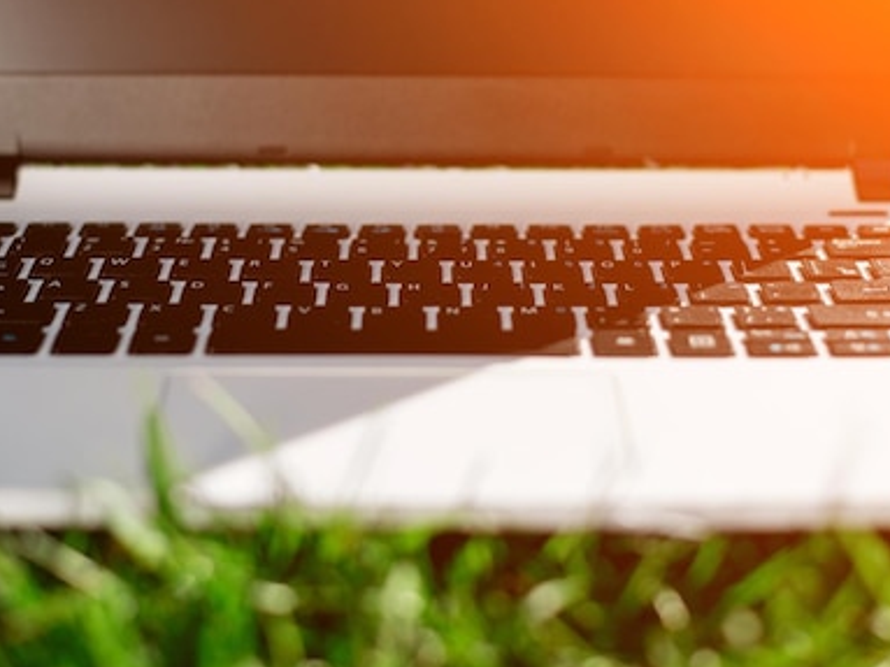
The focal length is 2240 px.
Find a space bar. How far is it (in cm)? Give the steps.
Position in the image: (400, 342)
Endpoints: (205, 347), (577, 342)
Size in pixels = sqrt((577 - 205)**2 + (347 - 342)**2) = 372 px
True size ~ 9.4 cm
Depth = focal length * true size / size in pixels = 2240 * 9.4 / 372 = 56.6 cm
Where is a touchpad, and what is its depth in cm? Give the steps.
Position in the image: (400, 442)
Endpoints: (168, 428), (628, 452)
Size in pixels = sqrt((628 - 168)**2 + (452 - 428)**2) = 461 px
True size ~ 10.9 cm
Depth = focal length * true size / size in pixels = 2240 * 10.9 / 461 = 53.0 cm
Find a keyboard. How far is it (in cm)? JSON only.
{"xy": [431, 289], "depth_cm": 59.3}
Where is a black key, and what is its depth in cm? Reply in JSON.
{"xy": [884, 317], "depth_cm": 57.9}
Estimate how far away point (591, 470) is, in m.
0.521
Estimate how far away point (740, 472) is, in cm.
52.0
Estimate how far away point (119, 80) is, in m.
0.648
